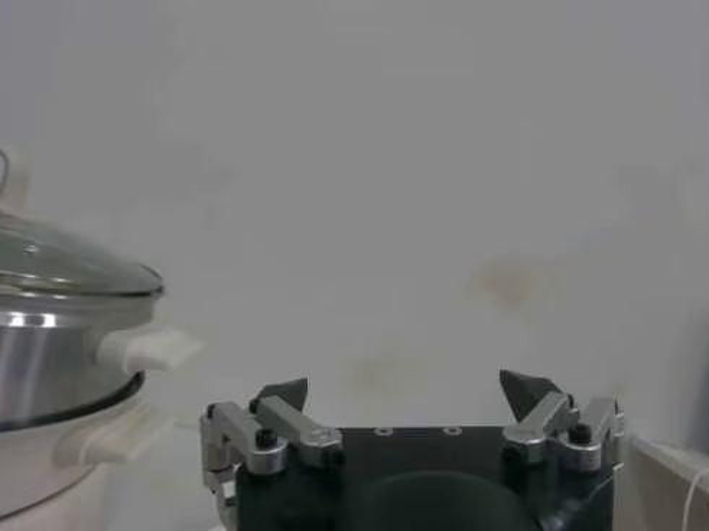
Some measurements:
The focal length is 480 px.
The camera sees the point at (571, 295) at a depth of 69 cm.
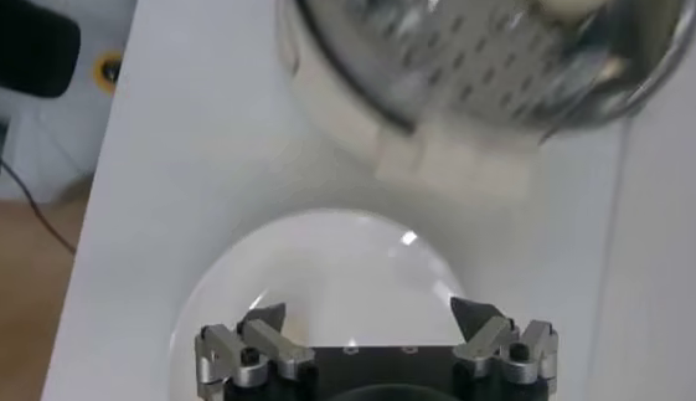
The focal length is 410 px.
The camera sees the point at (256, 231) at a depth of 40 cm.
